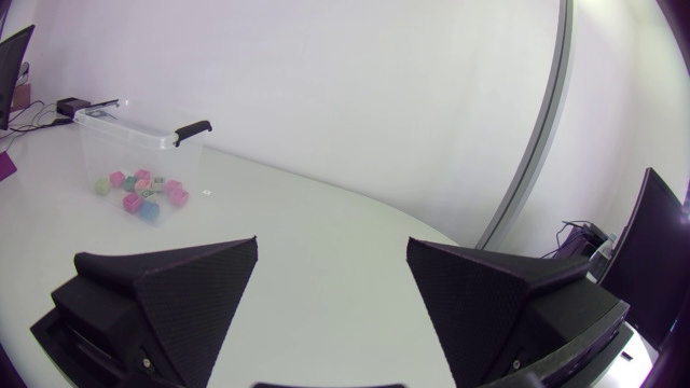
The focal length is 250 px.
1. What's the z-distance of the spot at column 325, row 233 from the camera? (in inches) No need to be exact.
roughly 21 inches
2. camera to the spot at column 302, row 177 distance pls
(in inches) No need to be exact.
roughly 31 inches
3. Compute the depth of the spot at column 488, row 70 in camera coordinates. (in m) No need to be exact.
roughly 0.64 metres
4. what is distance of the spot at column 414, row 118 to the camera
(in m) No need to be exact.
roughly 0.72 metres
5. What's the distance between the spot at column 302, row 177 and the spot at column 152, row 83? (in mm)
roughly 685 millimetres
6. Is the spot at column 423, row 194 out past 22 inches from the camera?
yep
